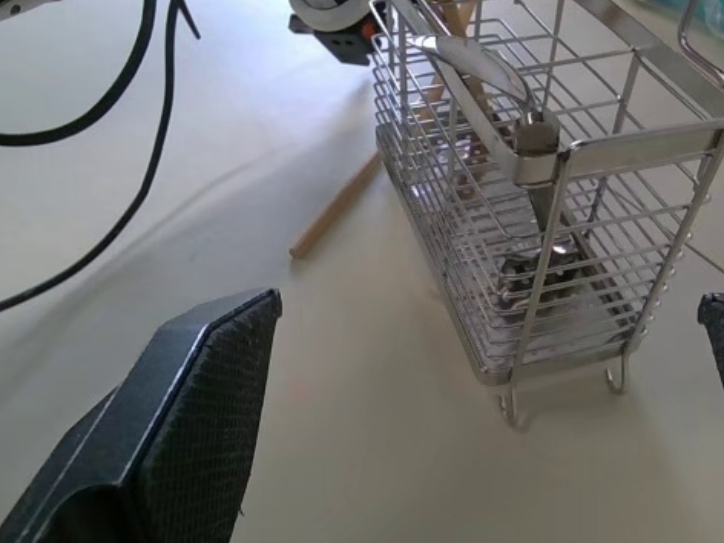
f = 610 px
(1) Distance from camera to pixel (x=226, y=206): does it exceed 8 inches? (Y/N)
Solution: Y.
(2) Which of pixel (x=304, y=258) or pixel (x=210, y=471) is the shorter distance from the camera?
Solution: Pixel (x=210, y=471).
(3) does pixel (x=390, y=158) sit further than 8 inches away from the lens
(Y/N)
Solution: Y.
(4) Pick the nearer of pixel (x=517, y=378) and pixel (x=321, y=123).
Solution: Pixel (x=517, y=378).
